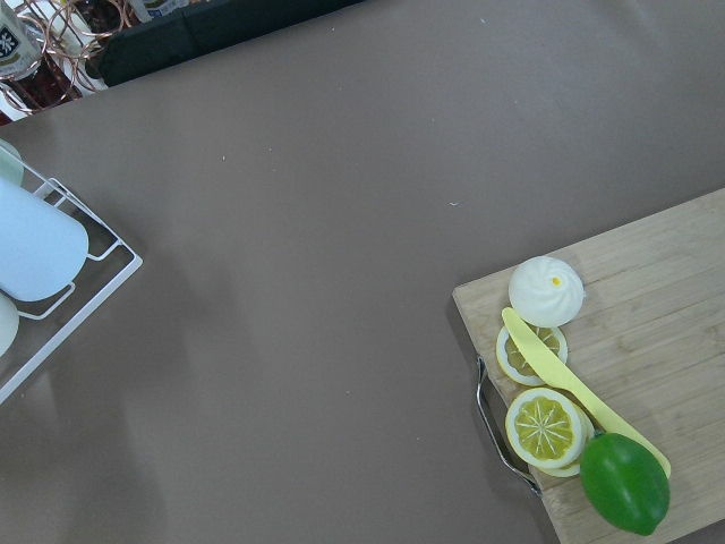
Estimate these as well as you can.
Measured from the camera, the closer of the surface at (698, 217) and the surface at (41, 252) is the surface at (41, 252).
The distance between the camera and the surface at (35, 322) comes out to 18.7 in.
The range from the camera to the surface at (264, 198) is 19.8 in.
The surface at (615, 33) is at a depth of 21.3 in.
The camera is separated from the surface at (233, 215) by 19.6 in.
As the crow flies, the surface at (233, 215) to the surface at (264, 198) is 1.3 in.
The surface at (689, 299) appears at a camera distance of 17.2 in.
